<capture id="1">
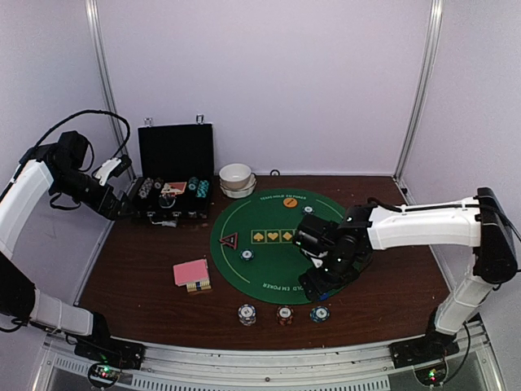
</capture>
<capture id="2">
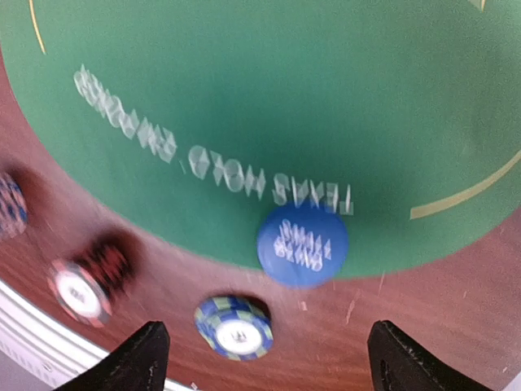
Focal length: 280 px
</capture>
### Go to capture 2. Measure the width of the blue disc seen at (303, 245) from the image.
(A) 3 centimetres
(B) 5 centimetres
(B)

